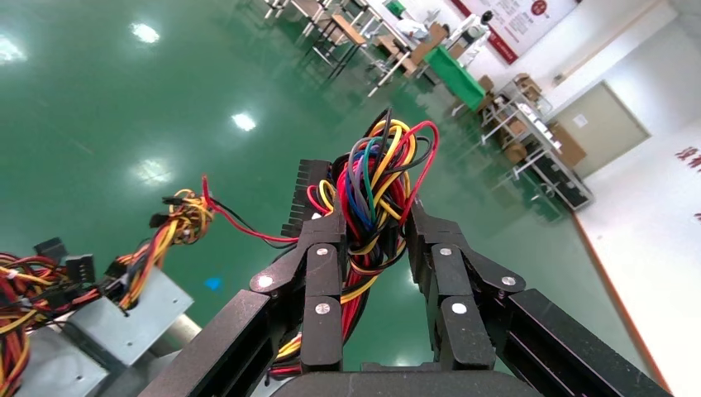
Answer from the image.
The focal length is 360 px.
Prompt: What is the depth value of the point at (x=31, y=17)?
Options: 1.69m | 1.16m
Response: 1.69m

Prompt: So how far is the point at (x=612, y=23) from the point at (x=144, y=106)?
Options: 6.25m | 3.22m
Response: 6.25m

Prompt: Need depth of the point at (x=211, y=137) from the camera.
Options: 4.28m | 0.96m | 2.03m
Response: 2.03m

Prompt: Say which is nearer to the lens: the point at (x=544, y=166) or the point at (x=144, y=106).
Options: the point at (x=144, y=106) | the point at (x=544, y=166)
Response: the point at (x=144, y=106)

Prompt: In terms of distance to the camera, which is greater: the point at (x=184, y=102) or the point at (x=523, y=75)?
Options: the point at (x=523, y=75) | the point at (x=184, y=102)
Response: the point at (x=523, y=75)

